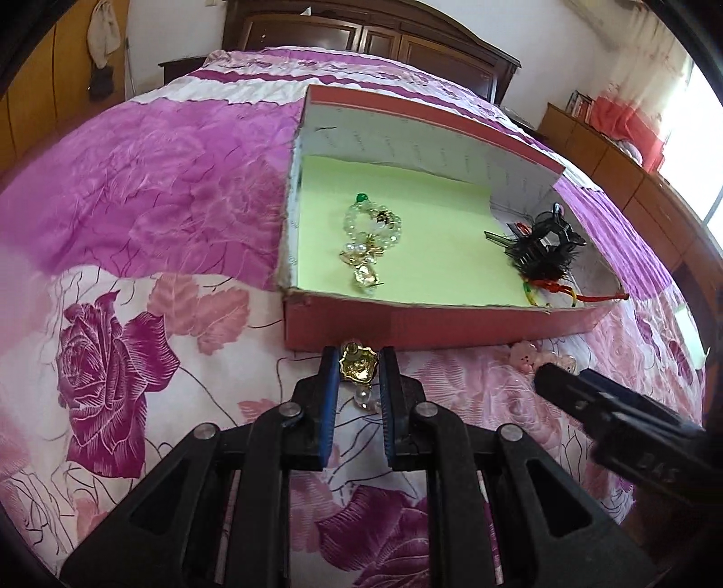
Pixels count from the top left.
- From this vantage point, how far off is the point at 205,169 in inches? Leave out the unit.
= 8
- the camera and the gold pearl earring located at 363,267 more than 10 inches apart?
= no
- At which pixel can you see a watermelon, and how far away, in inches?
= watermelon not visible
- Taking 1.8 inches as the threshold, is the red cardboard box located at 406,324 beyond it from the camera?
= yes
